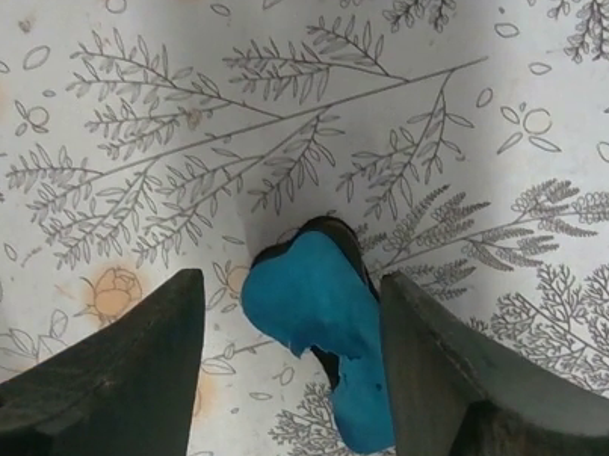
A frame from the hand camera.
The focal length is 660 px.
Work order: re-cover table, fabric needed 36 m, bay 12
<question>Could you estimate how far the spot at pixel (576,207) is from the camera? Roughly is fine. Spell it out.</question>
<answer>Twenty centimetres.</answer>
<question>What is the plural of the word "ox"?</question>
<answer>oxen</answer>
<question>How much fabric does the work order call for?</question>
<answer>The work order calls for 36 m of fabric.</answer>
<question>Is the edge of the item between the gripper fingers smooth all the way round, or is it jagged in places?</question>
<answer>jagged in places</answer>
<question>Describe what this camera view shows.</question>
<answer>Two dark gripper fingers reach in from the bottom, on either side of a teal and black item. It lies on a pale surface printed with leafy branches, small ovals and a few orange-tinted flowers.</answer>
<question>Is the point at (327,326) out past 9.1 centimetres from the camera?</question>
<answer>Yes.</answer>
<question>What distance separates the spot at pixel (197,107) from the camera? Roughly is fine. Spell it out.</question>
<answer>Twenty-one centimetres.</answer>
